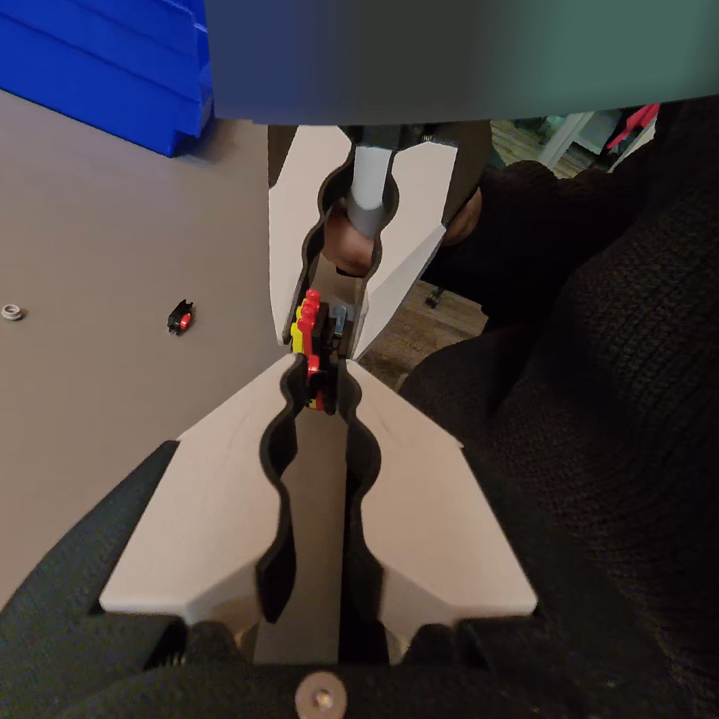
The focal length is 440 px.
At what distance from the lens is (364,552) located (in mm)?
72

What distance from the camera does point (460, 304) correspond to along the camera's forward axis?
205.7cm

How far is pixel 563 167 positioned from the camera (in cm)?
447.3

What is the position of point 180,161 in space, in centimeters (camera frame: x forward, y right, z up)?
(37.2, -15.1, 16.2)

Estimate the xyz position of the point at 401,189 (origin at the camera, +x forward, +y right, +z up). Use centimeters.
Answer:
(18.4, 1.6, 6.7)

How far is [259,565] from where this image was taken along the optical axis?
0.214ft

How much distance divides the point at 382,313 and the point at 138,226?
0.693 feet

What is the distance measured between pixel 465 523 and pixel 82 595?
0.062 metres

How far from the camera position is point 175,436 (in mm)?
197

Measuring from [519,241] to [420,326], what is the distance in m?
1.459

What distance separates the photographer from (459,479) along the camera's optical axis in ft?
0.282

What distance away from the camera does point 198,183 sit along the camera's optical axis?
360 millimetres

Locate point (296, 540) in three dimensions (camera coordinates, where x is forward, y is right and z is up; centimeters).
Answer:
(18.7, -2.9, -8.2)

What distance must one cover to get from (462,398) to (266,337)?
4.88 inches

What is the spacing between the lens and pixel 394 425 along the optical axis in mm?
101

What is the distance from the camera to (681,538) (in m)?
0.139
